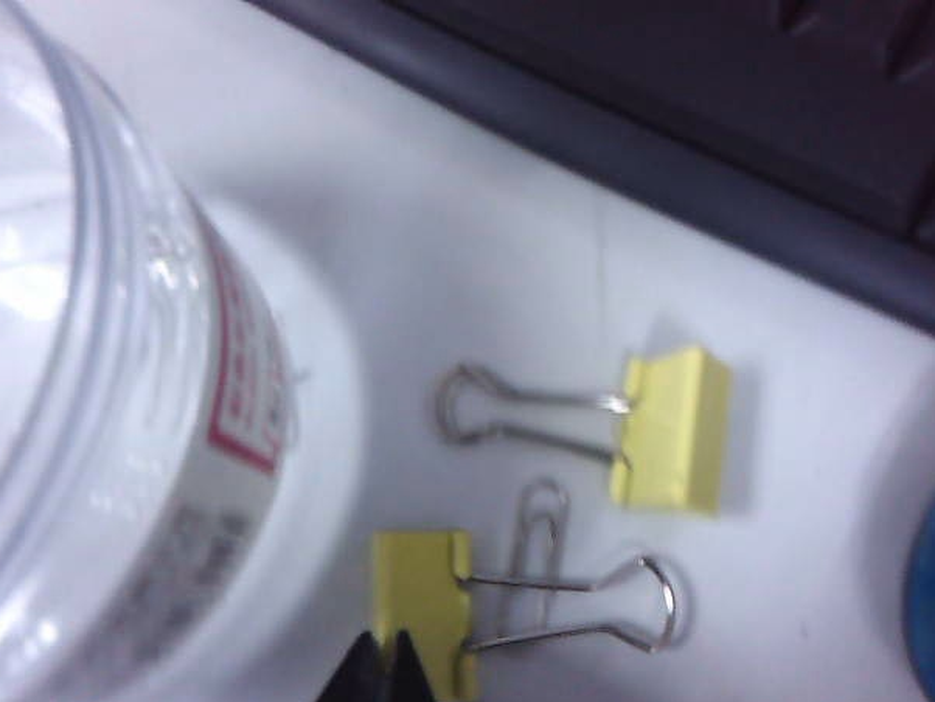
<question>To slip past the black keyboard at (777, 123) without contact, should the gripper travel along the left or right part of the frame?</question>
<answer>Left.</answer>
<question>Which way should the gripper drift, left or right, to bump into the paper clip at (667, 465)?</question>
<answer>Right.</answer>
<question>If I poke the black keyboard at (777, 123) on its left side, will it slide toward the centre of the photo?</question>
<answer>No.</answer>
